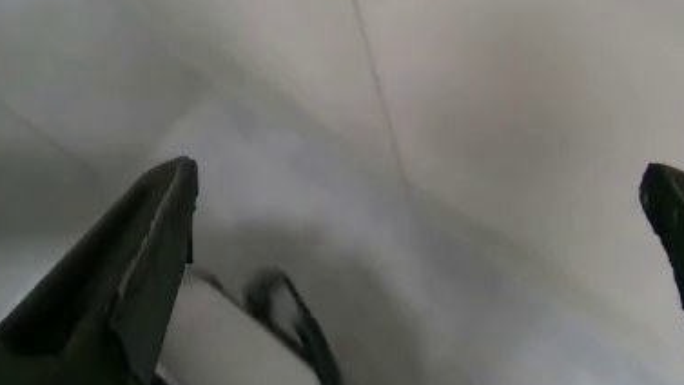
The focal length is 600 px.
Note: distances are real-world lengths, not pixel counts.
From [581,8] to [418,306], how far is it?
0.568 m

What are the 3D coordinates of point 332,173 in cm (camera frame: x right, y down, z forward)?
(-1.1, -2.7, 84.6)

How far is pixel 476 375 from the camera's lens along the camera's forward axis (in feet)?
2.326

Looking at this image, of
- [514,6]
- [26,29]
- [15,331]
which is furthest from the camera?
[26,29]

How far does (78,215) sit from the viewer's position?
35.71 inches

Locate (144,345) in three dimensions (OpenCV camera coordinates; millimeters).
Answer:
(-31, 25, 97)

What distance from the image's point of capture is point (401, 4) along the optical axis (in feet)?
1.081

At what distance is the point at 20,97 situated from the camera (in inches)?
29.09

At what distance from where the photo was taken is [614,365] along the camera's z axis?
66.9cm

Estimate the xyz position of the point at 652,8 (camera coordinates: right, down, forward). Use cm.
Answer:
(11.2, -6.6, 20.6)

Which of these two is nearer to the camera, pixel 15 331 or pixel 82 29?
pixel 15 331

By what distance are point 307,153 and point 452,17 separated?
0.574m

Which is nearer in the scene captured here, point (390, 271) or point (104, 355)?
point (104, 355)

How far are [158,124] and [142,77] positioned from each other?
0.103 m

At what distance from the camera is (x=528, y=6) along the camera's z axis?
0.253m

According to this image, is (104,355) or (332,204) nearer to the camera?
(104,355)

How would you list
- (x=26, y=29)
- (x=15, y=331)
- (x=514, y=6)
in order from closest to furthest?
(x=15, y=331) < (x=514, y=6) < (x=26, y=29)

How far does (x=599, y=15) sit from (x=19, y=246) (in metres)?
0.851

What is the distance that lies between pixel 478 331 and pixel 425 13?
500 mm

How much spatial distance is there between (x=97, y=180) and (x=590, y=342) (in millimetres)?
716

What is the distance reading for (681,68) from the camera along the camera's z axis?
22.1 centimetres

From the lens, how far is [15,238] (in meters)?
0.848

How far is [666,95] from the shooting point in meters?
0.240
